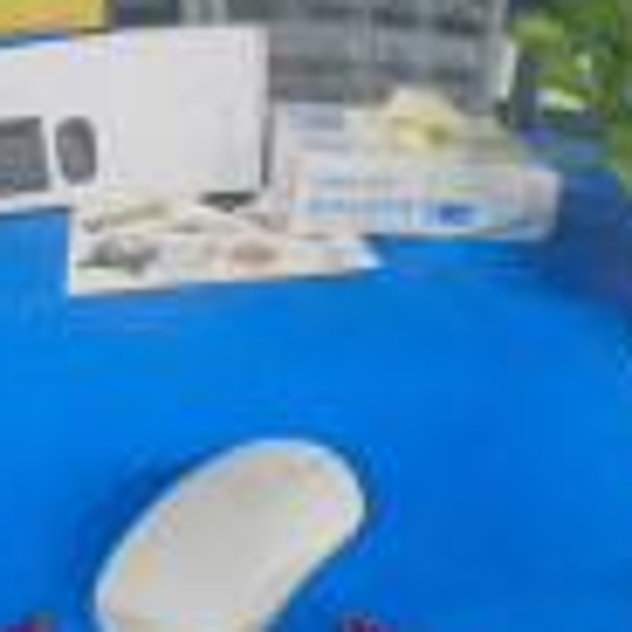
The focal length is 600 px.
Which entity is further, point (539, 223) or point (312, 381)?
point (539, 223)

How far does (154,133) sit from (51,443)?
26.8cm

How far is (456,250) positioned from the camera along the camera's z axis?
447mm

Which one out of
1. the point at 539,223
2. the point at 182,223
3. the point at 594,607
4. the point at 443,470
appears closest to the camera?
the point at 594,607

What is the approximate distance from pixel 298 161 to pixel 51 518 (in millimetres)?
279

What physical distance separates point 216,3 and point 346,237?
22.3 centimetres

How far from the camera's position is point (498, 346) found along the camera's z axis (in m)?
0.357

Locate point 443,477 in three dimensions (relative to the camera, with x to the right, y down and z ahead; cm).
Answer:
(6.2, 7.3, 27.1)

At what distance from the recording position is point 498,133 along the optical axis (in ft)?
1.602

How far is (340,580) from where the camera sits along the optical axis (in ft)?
0.724

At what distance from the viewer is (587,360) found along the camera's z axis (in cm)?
35.8

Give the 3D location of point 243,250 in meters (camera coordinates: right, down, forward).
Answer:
(-0.048, -0.045, 0.411)

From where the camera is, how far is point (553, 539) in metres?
0.247

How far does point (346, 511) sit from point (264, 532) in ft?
0.131

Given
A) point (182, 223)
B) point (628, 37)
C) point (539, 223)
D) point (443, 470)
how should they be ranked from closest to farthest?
point (443, 470)
point (628, 37)
point (182, 223)
point (539, 223)

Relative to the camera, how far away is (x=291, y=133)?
0.421m

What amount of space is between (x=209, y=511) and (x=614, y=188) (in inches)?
25.09

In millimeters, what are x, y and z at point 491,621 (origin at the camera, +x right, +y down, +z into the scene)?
(76, 117, 212)

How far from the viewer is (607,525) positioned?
0.256 metres

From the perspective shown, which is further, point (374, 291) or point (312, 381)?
point (374, 291)

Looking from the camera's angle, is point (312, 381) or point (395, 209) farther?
point (395, 209)

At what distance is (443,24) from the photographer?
505 millimetres

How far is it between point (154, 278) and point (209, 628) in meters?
0.248
